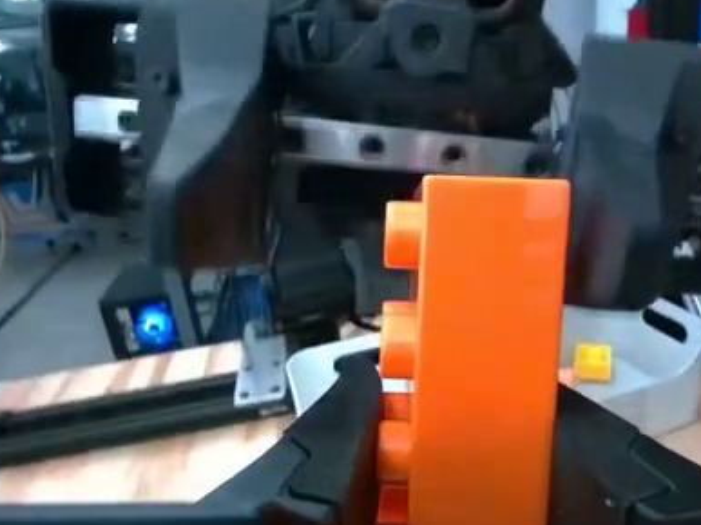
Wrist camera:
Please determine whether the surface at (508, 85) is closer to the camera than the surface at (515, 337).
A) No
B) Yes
A)
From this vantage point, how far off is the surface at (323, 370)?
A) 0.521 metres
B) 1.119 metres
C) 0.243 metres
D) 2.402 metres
A)
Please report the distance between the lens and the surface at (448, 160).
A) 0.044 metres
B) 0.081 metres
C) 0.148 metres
C)
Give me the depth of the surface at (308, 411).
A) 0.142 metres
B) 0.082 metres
B)
